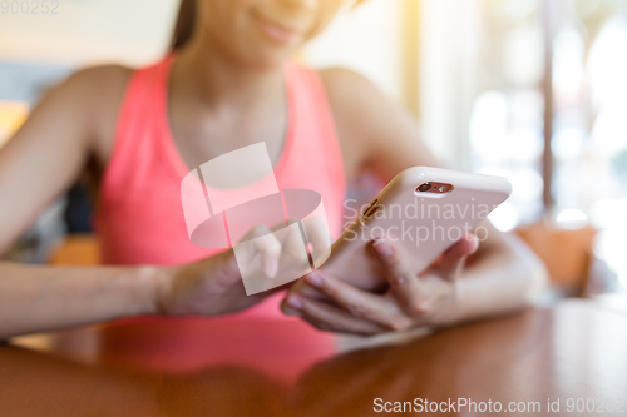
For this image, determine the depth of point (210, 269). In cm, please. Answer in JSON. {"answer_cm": 42.5}
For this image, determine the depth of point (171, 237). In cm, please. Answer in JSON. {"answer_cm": 57.2}
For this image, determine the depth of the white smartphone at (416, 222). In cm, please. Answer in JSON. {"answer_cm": 40.8}
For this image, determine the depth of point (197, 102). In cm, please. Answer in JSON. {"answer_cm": 58.1}
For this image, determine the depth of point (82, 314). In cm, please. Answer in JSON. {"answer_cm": 46.6}
